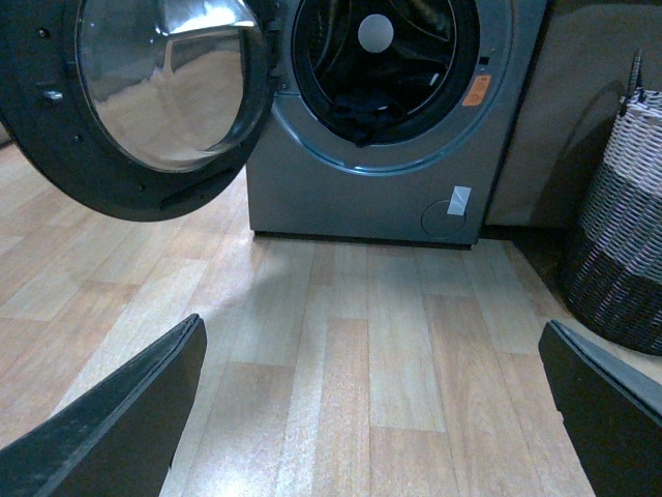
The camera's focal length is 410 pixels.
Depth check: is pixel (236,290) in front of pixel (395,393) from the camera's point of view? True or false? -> false
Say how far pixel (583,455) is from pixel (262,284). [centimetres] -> 91.6 centimeters
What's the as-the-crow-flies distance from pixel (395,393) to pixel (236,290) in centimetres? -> 43.1 centimeters
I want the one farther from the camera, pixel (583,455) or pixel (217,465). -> pixel (217,465)
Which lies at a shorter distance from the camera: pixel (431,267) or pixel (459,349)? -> pixel (459,349)
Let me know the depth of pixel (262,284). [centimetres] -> 97.7 centimeters
